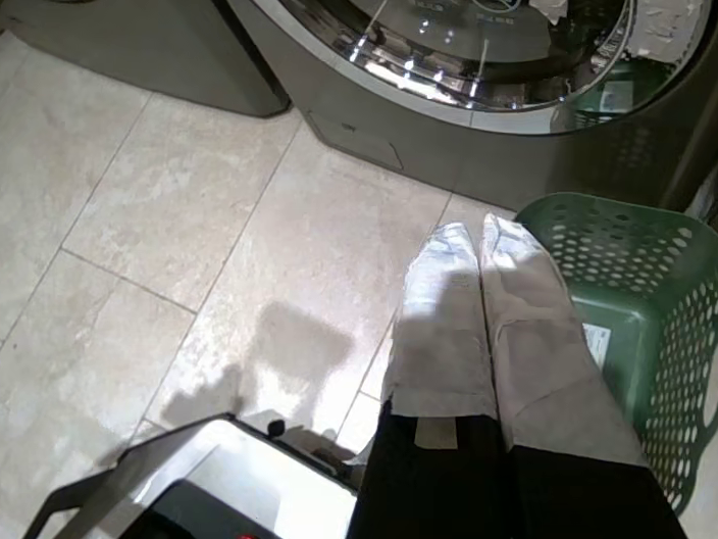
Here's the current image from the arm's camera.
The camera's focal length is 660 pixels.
closer one? pixel (x=152, y=489) / pixel (x=375, y=183) pixel (x=152, y=489)
delta depth pixel (x=549, y=172) vs pixel (x=548, y=1) (cm)? 32.1 cm
Between pixel (x=375, y=183) and pixel (x=286, y=387), how far is it (cm)? 40.3 cm
What's the range from the camera to pixel (x=255, y=128) (cm)? 132.8 cm
how far apart pixel (x=548, y=1) and pixel (x=152, y=489)
[cm] 76.0 cm
Distance from camera to pixel (x=96, y=45): does it exceed 60 cm? yep
pixel (x=286, y=387) further than 300 cm from cam nope
